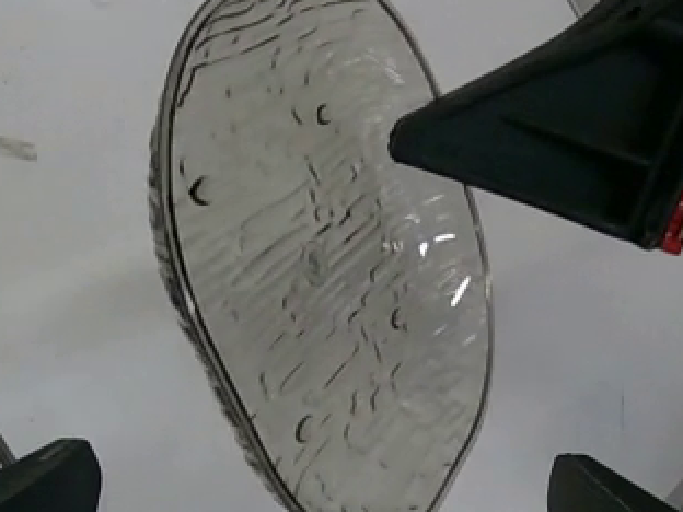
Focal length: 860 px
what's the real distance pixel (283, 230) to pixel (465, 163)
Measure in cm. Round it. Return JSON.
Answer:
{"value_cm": 8}
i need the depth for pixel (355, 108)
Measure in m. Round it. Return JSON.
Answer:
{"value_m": 0.25}
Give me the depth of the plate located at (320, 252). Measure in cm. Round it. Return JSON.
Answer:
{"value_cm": 23}
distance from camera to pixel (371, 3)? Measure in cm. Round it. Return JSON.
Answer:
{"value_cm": 25}
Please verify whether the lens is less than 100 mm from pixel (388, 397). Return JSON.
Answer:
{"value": false}
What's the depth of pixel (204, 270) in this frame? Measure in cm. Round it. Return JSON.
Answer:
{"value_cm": 19}
